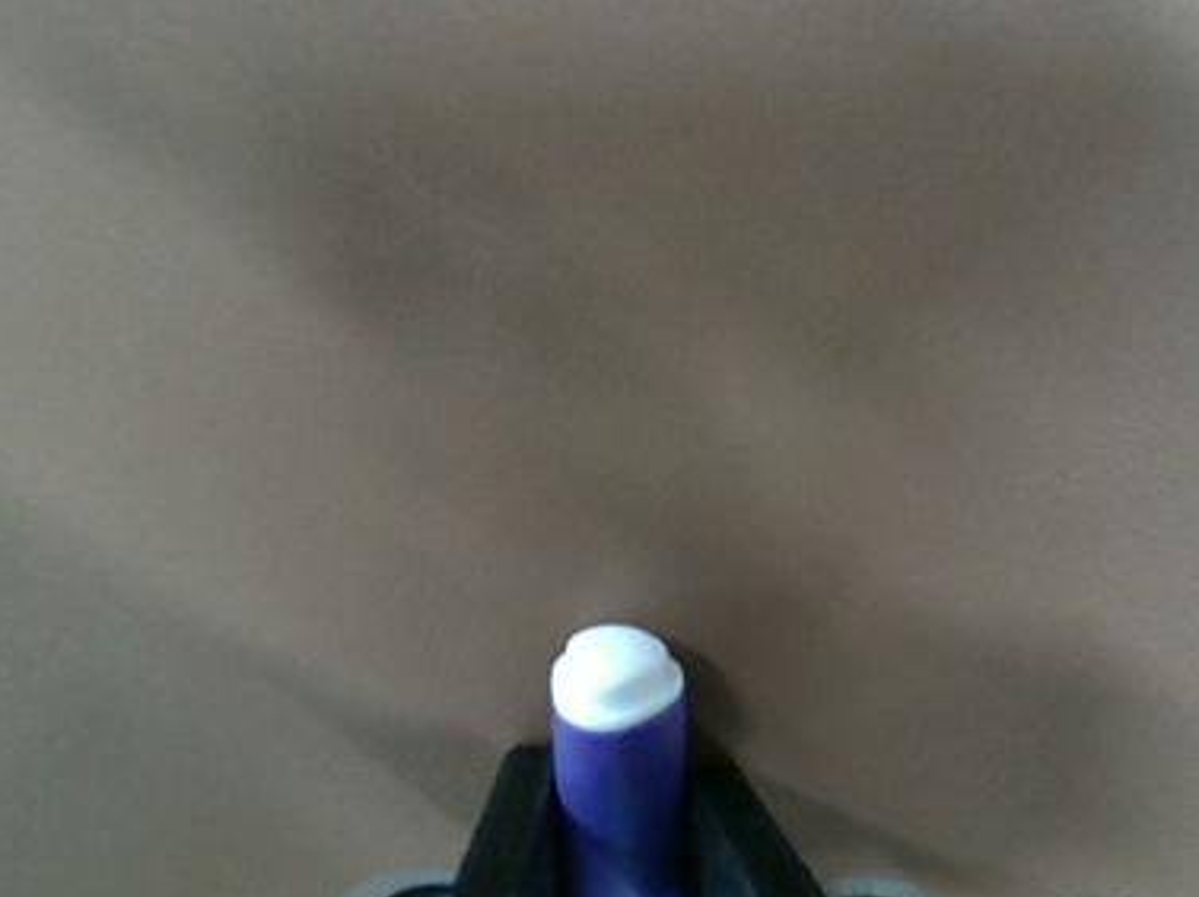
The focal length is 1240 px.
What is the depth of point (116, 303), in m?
0.138
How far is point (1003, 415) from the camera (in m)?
0.126
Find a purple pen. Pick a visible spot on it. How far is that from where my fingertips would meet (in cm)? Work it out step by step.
Where the fingertips would meet: at (632, 826), depth: about 16.4 cm
Purple pen: at (618, 682), depth: about 13.6 cm
Forward = object depth - fingertip depth = 13.6 - 16.4 = -2.8 cm
Right of the fingertips: about 0.0 cm
Down from the fingertips: about -2.7 cm
Distance = sqrt(forward^2 + right^2 + down^2) = sqrt((-2.8)^2 + 0.0^2 + (-2.7)^2) = 3.9 cm
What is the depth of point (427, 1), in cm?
12.0
